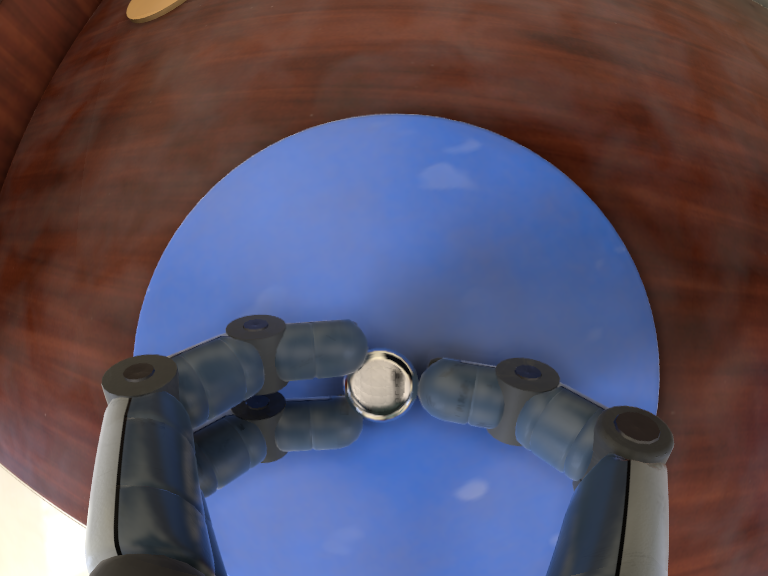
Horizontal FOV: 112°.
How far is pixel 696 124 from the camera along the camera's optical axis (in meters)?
0.150

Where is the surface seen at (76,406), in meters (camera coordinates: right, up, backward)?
(-0.160, -0.062, -0.154)

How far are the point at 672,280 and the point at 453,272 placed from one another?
0.102 m

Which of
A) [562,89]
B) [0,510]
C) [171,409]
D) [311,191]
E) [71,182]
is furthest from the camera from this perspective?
[0,510]

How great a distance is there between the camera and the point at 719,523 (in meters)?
0.109

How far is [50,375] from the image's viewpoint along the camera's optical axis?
0.160m

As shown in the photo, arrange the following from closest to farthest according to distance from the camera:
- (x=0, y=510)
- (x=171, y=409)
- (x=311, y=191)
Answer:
(x=171, y=409), (x=311, y=191), (x=0, y=510)

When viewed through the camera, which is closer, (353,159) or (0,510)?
(353,159)

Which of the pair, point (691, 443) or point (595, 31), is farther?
point (595, 31)

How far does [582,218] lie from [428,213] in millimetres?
56

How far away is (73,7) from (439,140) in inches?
15.40

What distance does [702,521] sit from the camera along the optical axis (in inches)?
4.37

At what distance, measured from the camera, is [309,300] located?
12.7cm

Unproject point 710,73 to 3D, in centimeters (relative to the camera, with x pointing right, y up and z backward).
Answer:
(20.1, 13.2, -15.6)

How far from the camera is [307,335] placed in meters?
0.097

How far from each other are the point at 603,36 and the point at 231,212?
0.713 ft

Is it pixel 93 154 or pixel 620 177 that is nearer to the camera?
pixel 620 177

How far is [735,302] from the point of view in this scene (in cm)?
13.0

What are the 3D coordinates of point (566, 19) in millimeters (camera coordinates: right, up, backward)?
(105, 154, -172)

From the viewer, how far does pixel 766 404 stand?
0.384 feet

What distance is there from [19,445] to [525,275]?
0.291m

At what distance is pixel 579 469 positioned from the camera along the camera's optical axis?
76 millimetres

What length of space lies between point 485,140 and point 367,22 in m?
0.114
